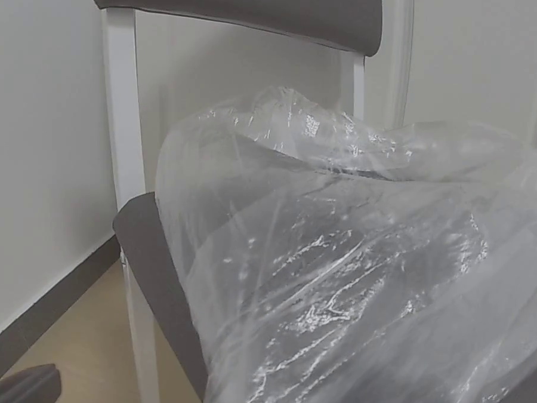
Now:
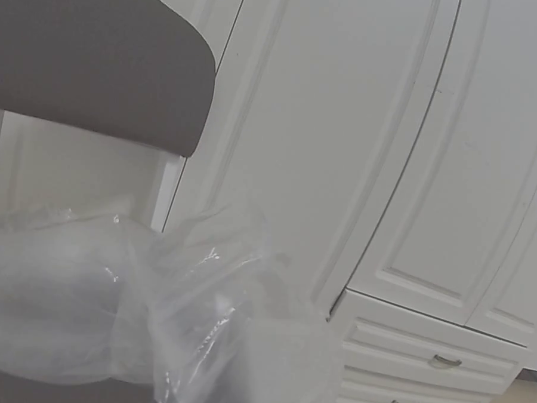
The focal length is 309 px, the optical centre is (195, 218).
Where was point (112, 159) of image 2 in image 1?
[278, 85]
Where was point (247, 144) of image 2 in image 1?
[424, 32]
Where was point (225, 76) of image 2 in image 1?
out of view
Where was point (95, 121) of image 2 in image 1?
[287, 14]
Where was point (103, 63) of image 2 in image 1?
out of view
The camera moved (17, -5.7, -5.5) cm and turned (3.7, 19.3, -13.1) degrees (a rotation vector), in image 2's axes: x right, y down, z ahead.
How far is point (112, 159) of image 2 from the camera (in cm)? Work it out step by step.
Same point in image 1: (278, 85)
Lens distortion: too large to triangulate
Estimated depth ≈ 57.1 cm
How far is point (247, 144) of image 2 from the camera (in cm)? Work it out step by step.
Same point in image 1: (424, 32)
Lens distortion: too large to triangulate
Estimated depth ≈ 54.1 cm
